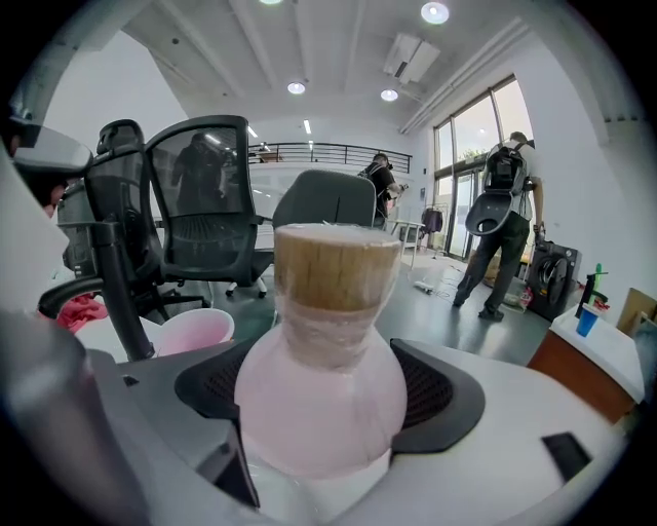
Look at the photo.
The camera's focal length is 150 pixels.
Prompt: Depth difference? point <411, 243> vs. the round pink bottle located at <319, 397>. Use cm.
Response: 202.4

Prompt: Between point <378, 141> and point <312, 397>, what's closest to the camera?
Response: point <312, 397>

Prompt: Find the depth of point <250, 133>. Use cm.
Response: 412.8

Prompt: Which of these is closer to the viewer: point <335, 203> or point <323, 385>?
Response: point <323, 385>

